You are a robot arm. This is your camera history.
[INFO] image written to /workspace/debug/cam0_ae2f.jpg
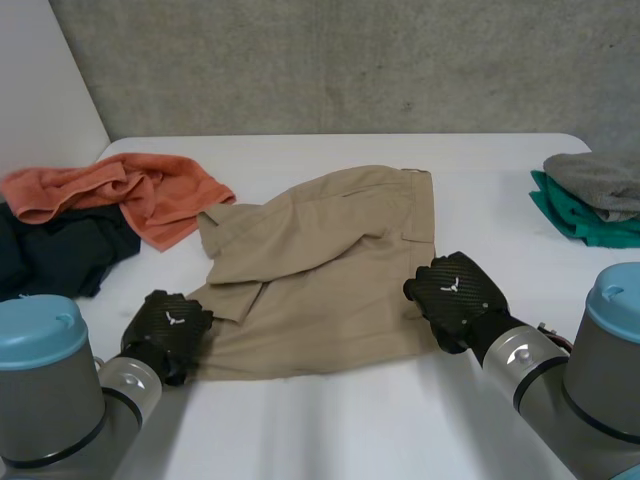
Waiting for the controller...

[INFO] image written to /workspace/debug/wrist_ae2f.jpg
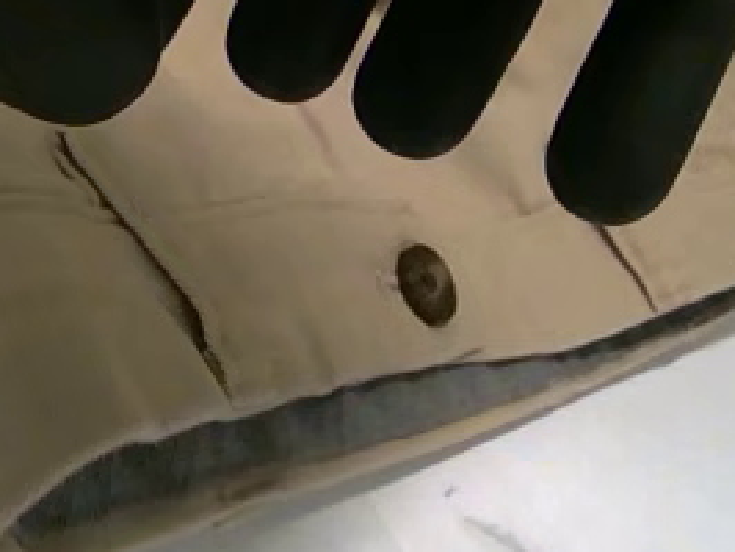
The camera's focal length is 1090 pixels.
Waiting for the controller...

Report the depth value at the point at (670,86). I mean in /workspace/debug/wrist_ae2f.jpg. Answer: Approx. 12.0 cm.
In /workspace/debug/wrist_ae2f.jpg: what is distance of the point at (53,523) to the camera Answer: Approx. 15.8 cm.
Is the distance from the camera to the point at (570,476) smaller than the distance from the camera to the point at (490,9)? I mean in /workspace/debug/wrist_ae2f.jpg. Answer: No.
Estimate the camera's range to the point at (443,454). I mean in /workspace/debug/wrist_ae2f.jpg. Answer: Approx. 23.0 cm.
